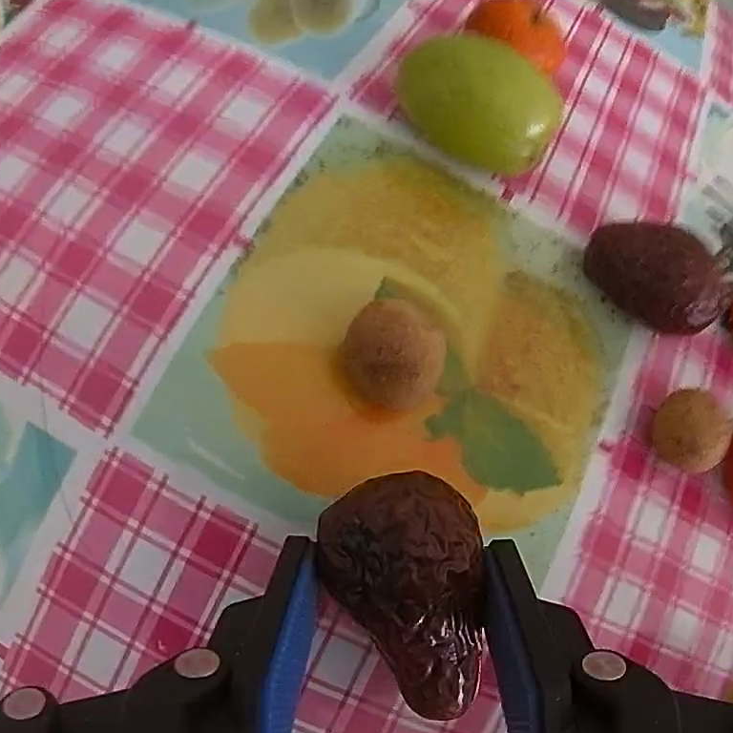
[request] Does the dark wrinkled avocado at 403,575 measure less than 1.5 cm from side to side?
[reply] No.
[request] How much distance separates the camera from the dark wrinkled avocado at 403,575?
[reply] The camera sees the dark wrinkled avocado at 403,575 at a depth of 10.4 cm.
